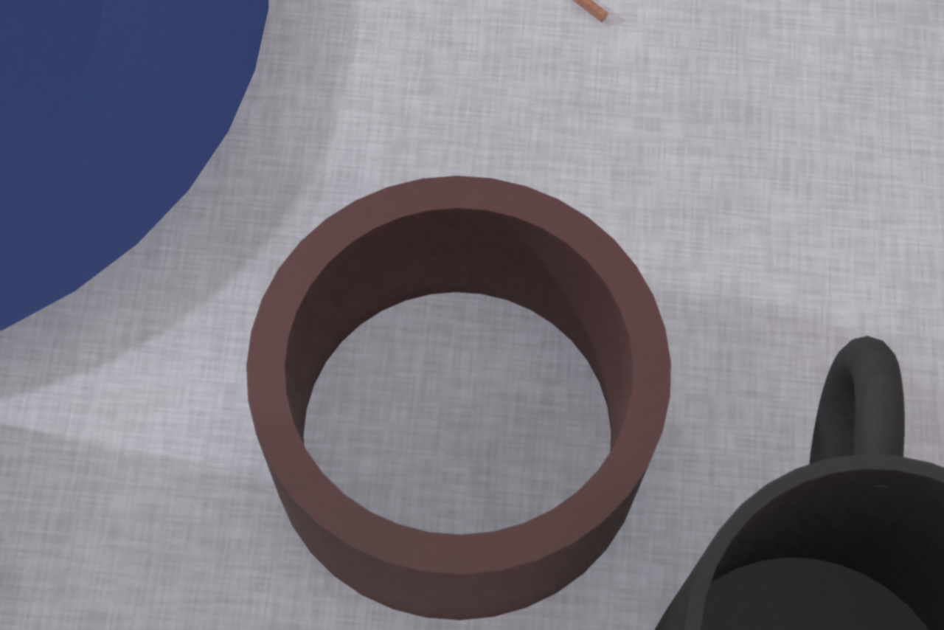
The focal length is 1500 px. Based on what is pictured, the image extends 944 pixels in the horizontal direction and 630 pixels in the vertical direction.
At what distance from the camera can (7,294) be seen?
1.210ft

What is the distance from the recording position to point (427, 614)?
350 mm

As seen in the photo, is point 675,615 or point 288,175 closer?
point 675,615

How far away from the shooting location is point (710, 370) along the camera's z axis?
14.92 inches

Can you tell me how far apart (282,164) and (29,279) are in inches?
2.86

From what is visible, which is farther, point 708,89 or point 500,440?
point 708,89

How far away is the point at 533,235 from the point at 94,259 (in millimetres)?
111

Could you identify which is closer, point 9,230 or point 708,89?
point 9,230

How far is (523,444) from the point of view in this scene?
1.216 feet

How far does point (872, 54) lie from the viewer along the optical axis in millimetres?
416

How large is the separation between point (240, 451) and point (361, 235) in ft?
0.222

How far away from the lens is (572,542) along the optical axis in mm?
312

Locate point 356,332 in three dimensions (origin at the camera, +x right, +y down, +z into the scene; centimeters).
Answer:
(-2.9, 0.4, 38.1)

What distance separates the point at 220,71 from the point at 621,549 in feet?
0.529

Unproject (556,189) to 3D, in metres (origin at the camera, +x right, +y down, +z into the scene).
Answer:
(0.022, -0.033, 0.398)

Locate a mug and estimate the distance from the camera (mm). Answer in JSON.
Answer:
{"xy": [833, 524], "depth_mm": 328}

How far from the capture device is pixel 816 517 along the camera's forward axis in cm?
32.2

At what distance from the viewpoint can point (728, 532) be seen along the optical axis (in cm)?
28.5
